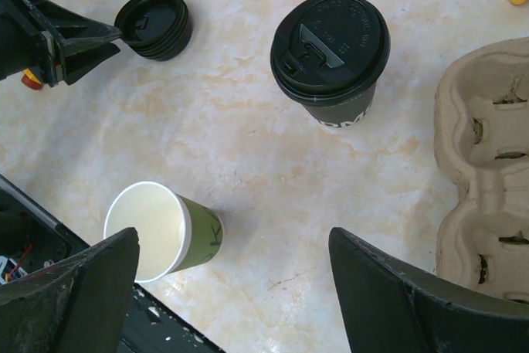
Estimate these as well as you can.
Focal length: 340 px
How far ahead of the fingertips, in the direction they point, is the black lid at (330,52) in mm? Leave out the unit. 155
how far to the brown pulp cup carrier at (503,96) from the fingertips
In mm, please. Leave out the unit. 257
how far sideways is the black lid at (330,52) from the tool tip
In mm, please. right 69
